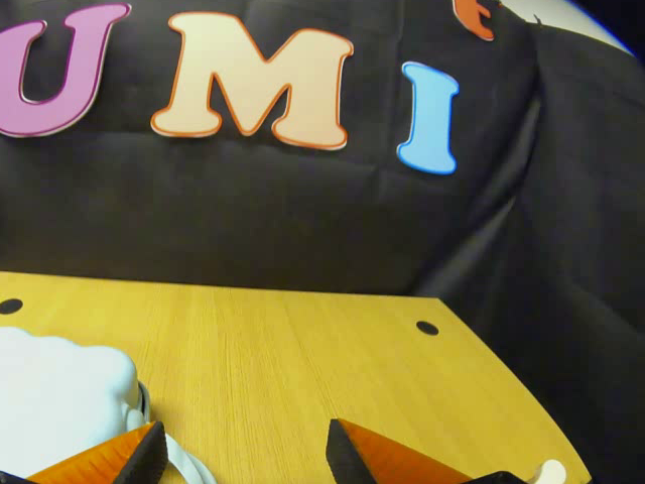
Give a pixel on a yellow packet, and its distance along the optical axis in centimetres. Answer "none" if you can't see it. none
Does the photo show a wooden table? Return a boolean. True
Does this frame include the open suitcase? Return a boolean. False
